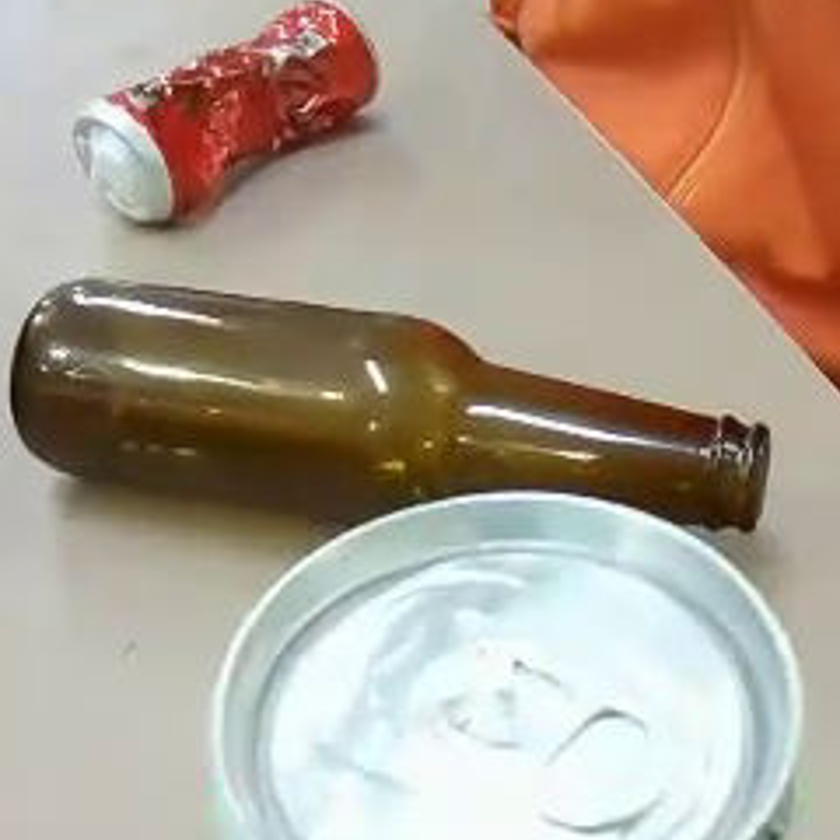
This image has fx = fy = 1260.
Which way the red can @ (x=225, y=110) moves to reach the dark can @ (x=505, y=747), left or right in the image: right.
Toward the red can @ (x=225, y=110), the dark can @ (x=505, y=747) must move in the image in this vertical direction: up.
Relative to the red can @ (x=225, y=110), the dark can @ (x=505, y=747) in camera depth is closer.
